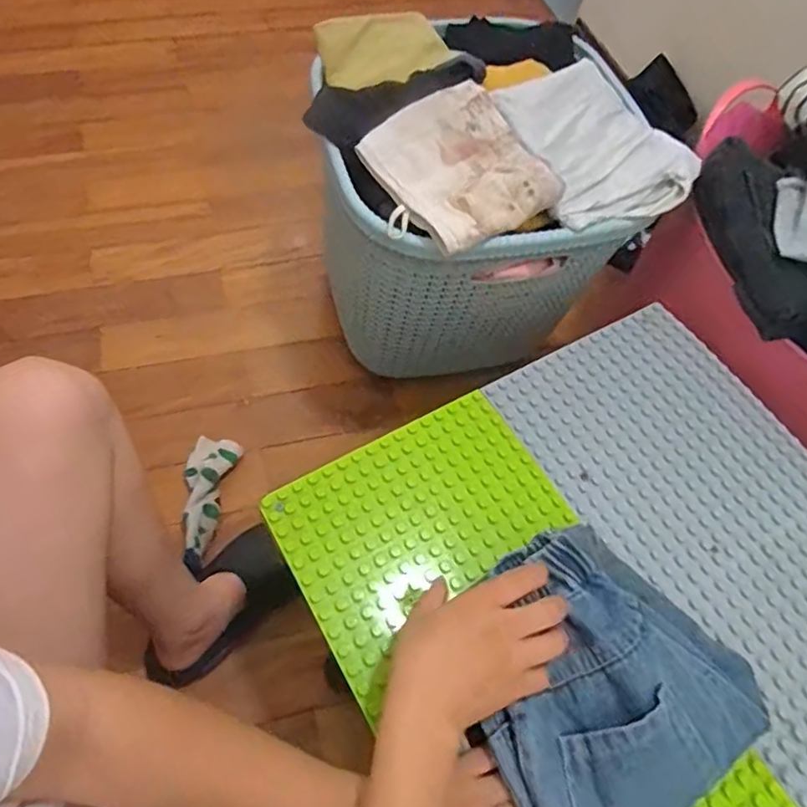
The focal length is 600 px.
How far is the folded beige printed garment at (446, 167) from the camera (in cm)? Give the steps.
Endpoints: (413, 103), (515, 231)
Real size ≈ 17.8 cm
Size in the image = sqrt((515 - 413)^2 + (231 - 103)^2) = 164 px
Distance from the camera = focal length * real size / size in the image = 600 * 17.8 / 164 = 65.1 cm
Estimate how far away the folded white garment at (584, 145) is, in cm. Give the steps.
Endpoints: (567, 67), (647, 224)
Real size ≈ 20.2 cm
Size in the image = sqrt((647 - 567)^2 + (224 - 67)^2) = 176 px
Distance from the camera = focal length * real size / size in the image = 600 * 20.2 / 176 = 68.9 cm
